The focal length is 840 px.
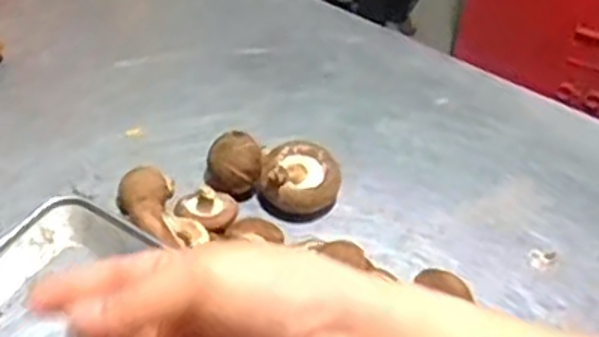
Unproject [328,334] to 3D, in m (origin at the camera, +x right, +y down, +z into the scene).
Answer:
(0.011, 0.061, 0.311)

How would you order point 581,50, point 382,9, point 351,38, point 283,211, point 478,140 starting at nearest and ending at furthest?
point 283,211
point 478,140
point 351,38
point 581,50
point 382,9

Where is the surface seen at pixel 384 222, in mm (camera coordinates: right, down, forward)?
(71, 46, 722)

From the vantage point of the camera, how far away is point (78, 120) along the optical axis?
76.3cm

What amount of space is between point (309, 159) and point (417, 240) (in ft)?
0.369

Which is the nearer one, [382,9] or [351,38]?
[351,38]

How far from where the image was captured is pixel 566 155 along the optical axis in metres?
0.808

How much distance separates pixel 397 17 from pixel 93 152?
160.7 cm

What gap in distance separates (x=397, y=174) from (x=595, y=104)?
1420mm

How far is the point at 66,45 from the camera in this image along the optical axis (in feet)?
2.766

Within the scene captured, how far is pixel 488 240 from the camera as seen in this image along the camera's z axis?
2.358 feet

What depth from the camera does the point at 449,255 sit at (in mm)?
701

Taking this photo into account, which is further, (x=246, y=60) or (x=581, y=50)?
(x=581, y=50)

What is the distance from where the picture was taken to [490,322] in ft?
1.073

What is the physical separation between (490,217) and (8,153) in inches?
16.94

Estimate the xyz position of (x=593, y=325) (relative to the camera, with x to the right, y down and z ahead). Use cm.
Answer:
(22.7, 12.2, 67.2)

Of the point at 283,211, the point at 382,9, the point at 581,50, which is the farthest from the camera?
the point at 382,9

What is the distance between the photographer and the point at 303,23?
2.937 feet

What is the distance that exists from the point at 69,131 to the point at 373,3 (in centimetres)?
154.4

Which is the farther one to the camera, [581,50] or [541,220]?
[581,50]

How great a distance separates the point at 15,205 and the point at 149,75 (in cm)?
18.8

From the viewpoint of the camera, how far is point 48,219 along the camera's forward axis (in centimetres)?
54.5

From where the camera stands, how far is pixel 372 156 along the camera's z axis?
778 mm
